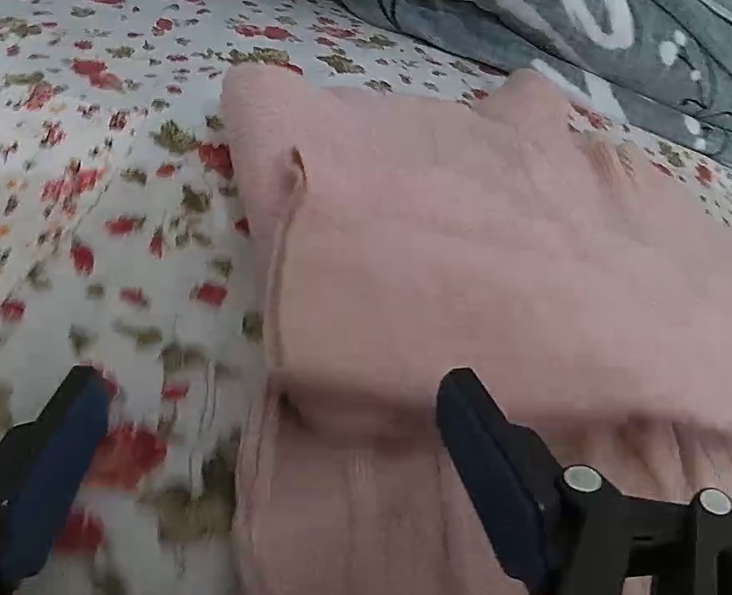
I'm trying to tell which is farther from the camera, the surface at [444, 96] or the surface at [311, 213]. Reply in plain English. -> I'd go with the surface at [444, 96].
Give the depth of the surface at [320, 526] relative to the camera. Reply in plain English. -> 4.1 inches, roughly.
What's the camera depth reading for the surface at [89, 243]? Reply in plain English. -> The surface at [89, 243] sits about 5.4 inches away.
What distance is the surface at [51, 186] from the camera at? Reply in plain English. -> I'd estimate 5.6 inches.
Next: the surface at [22, 320] or the surface at [60, 161], which is closer to the camera? Reply in plain English. -> The surface at [22, 320] sits closer.
The surface at [320, 526] from the surface at [311, 213], distance? Reply in plain English. -> I get 3.1 inches.
Could you work out the distance between the surface at [444, 96] and the surface at [22, 320]? Reply in plain English. -> Close to 10.1 inches.
Could you tell me how far apart the surface at [51, 186] and the surface at [89, 243] really are? Reply in plain English. -> I get 1.1 inches.
